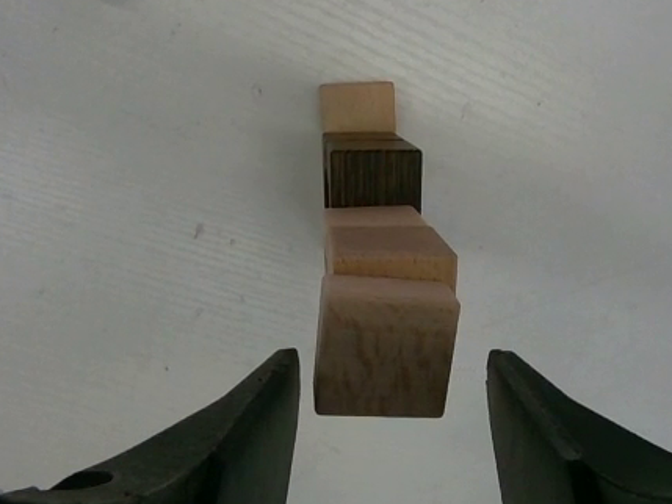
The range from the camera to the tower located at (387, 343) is 0.13 m.
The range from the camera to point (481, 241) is 0.28 m.
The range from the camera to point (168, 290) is 0.28 m.
